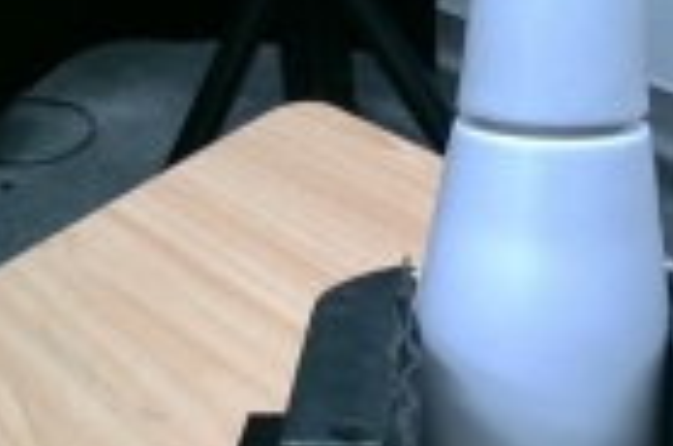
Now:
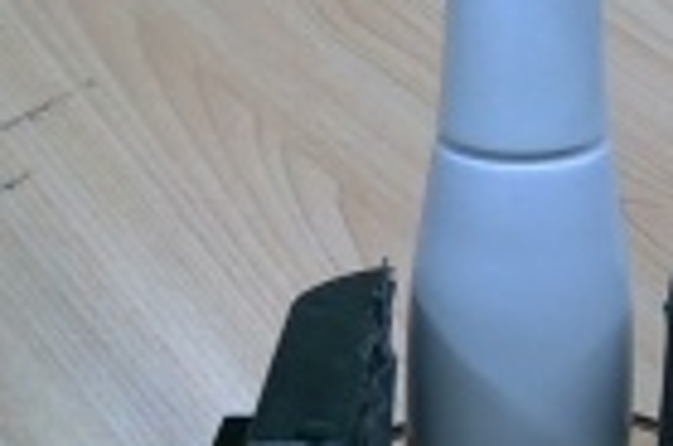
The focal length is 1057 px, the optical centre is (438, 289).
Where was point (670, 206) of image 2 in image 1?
out of view
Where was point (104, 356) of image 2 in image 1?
out of view
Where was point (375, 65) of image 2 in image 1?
out of view
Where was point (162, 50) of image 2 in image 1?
out of view
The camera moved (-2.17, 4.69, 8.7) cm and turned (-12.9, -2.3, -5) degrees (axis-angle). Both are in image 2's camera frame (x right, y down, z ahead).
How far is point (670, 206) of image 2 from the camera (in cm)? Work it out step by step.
Match in image 1: out of view, so can't triangulate
Estimated depth ≈ 27.5 cm
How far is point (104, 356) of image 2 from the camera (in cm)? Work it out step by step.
Match in image 1: out of view, so can't triangulate
Estimated depth ≈ 24.8 cm
